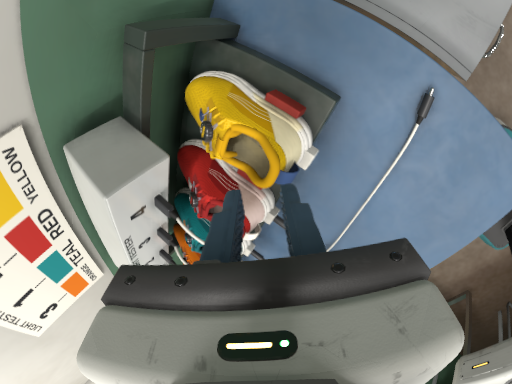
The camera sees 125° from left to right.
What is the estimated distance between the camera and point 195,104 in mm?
272

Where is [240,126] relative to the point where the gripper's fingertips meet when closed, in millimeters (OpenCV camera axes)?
(-19, -69, 60)

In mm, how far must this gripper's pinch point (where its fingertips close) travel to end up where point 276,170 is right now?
63

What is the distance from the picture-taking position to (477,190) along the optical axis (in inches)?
7.92

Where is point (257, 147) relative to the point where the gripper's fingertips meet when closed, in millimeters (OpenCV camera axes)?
(-2, -62, 130)

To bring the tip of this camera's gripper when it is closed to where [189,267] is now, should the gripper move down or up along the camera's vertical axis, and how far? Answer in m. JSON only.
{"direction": "down", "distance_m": 0.021}

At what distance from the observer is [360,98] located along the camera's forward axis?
238 mm

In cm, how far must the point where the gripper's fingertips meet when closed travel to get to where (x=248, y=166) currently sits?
9.9

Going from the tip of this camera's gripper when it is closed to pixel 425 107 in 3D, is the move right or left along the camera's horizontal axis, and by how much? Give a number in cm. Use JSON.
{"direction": "right", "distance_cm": 17.4}

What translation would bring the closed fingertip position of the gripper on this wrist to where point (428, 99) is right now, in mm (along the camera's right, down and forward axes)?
(175, -101, 21)

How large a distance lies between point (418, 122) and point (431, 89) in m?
0.04

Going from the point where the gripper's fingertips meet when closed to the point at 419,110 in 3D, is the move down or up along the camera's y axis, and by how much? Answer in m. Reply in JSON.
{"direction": "up", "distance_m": 0.092}

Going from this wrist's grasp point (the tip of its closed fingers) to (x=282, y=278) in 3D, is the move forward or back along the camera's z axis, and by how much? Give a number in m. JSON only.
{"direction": "back", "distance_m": 0.096}

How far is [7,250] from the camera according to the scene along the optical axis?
0.18 m

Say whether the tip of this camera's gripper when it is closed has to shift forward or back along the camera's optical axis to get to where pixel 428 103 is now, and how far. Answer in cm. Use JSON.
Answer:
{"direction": "forward", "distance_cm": 2.3}

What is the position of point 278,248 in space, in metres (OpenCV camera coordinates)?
(0.047, 0.117, 0.476)

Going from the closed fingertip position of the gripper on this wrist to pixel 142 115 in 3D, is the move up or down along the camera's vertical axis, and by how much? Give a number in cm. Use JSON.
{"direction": "up", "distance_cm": 8.9}

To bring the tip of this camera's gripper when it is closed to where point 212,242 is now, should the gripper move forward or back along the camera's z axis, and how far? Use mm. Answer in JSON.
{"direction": "back", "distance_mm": 55}
